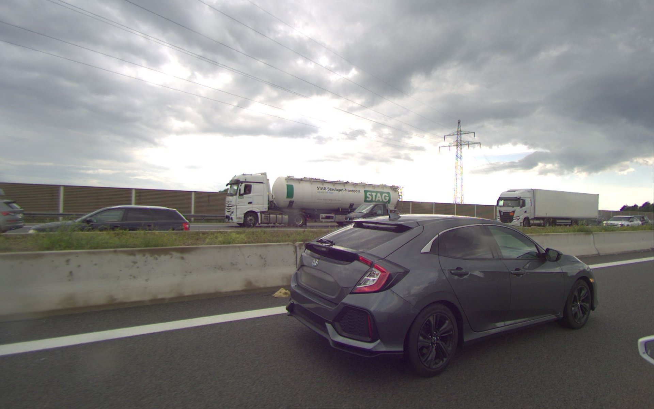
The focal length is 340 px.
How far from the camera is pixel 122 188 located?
96.4 feet

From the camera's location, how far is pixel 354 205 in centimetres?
2936

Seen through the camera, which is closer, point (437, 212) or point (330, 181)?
point (330, 181)

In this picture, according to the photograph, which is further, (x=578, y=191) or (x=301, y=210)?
(x=578, y=191)

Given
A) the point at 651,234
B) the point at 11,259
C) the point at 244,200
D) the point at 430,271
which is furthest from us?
the point at 244,200

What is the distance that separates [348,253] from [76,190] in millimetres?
32560

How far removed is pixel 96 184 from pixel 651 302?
3399 cm

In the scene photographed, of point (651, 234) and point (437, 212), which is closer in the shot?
point (651, 234)

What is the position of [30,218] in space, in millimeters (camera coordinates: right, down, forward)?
(-13389, 501, 15019)

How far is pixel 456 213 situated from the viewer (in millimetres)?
54608

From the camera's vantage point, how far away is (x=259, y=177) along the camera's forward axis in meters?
24.7

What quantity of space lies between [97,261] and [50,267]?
0.54 meters

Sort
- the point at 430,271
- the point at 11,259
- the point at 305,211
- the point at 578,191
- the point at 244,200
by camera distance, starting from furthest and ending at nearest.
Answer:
the point at 578,191 → the point at 305,211 → the point at 244,200 → the point at 11,259 → the point at 430,271

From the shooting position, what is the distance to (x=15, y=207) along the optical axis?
48.6 ft

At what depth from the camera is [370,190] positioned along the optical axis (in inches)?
1174

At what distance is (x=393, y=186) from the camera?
31.5 metres

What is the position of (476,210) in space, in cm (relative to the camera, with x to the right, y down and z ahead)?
(2502, 53, 5705)

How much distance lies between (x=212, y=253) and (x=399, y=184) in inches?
1199

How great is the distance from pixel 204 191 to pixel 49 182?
38.7ft

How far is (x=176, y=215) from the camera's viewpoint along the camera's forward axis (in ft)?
41.0

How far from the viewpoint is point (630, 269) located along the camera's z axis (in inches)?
350

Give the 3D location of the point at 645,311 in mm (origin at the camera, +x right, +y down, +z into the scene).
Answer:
(4874, 1546, 5165)

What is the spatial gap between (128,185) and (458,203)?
46.5 metres
